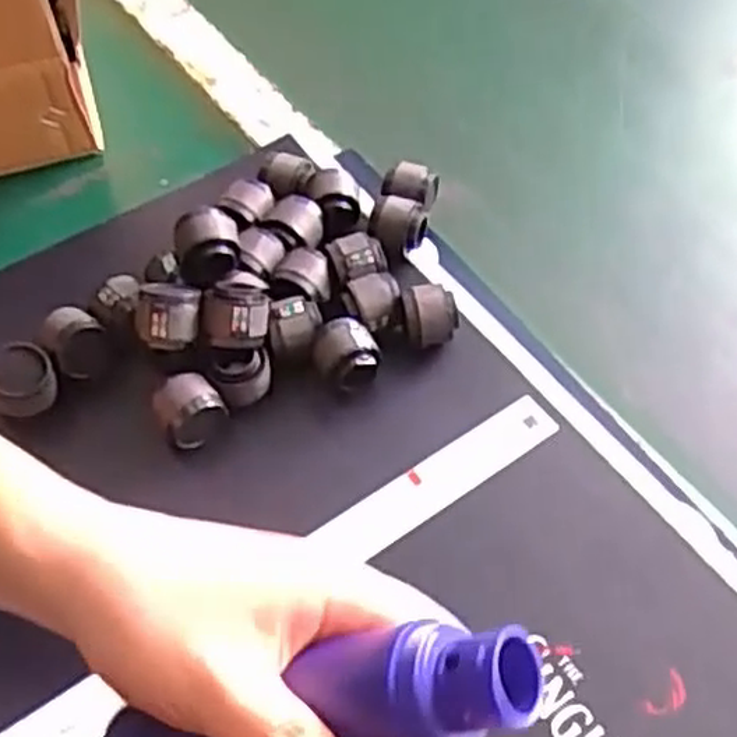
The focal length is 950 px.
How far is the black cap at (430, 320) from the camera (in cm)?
46.2
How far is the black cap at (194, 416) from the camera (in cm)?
43.7
